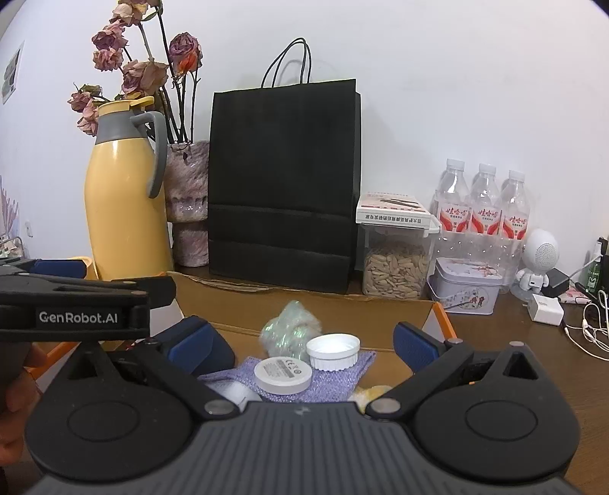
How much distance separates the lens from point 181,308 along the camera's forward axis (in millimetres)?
348

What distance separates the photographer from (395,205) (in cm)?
37.2

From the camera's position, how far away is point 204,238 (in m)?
0.521

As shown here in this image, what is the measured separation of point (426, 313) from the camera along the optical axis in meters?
0.281

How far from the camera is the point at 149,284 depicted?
147 millimetres

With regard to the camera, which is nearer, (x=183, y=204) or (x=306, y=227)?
(x=306, y=227)

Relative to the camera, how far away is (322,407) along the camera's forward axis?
0.183ft

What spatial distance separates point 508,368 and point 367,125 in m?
0.479

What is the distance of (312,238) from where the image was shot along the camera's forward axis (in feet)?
1.430

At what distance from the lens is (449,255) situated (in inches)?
17.34

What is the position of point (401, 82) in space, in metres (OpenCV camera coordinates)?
(0.174, -0.306, 0.419)

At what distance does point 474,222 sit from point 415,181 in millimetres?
130

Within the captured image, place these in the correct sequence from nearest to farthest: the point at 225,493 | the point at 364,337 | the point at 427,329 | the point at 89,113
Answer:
the point at 225,493, the point at 427,329, the point at 364,337, the point at 89,113

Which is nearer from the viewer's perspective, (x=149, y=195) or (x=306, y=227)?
(x=149, y=195)

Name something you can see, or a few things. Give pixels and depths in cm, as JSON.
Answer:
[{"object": "white lid", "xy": [333, 351], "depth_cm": 20.1}, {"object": "open cardboard box", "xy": [381, 328], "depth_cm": 29.6}, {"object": "bench", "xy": [530, 327], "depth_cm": 32.5}, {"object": "lilac cloth", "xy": [343, 375], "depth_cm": 19.0}, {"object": "white disc", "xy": [282, 374], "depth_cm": 18.4}]

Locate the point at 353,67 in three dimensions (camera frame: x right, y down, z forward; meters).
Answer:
(0.091, -0.340, 0.432)

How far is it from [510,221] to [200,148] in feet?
1.832

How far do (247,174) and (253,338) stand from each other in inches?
10.21
